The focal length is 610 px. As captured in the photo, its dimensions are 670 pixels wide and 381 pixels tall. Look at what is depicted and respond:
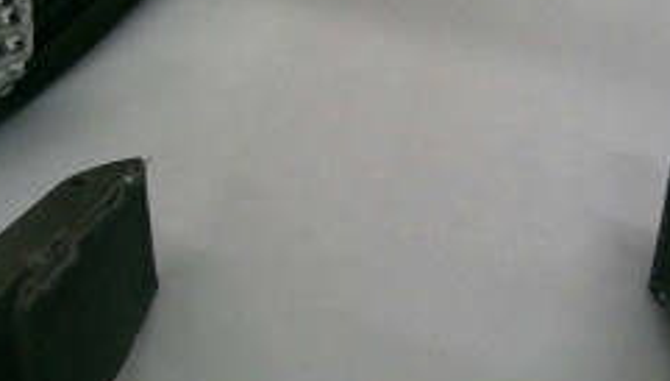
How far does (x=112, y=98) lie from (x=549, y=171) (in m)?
0.09

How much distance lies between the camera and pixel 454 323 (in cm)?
10.3

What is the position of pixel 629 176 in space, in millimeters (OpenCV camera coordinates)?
(56, -3, 113)

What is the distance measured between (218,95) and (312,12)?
0.094 ft

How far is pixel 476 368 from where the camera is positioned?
9.9cm

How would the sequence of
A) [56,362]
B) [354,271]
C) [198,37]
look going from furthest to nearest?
[198,37] > [354,271] > [56,362]

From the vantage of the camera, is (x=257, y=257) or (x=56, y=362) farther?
(x=257, y=257)

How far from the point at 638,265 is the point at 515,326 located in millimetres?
25

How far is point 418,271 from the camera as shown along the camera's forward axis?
0.11 m

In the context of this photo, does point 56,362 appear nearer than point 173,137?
Yes

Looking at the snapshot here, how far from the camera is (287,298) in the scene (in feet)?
0.34

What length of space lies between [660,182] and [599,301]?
0.03 m

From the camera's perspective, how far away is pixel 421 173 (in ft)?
0.38

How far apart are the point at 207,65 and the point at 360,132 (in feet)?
0.12

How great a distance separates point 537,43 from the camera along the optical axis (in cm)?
12.7

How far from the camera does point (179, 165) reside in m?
0.12

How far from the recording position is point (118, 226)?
0.258 feet

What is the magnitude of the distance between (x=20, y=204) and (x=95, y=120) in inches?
0.88

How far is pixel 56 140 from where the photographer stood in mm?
118

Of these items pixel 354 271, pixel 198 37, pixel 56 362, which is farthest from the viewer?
pixel 198 37

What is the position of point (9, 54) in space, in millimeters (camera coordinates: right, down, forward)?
(-55, -23, 103)

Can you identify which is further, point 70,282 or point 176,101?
point 176,101

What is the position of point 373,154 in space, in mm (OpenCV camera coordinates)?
(8, -7, 116)
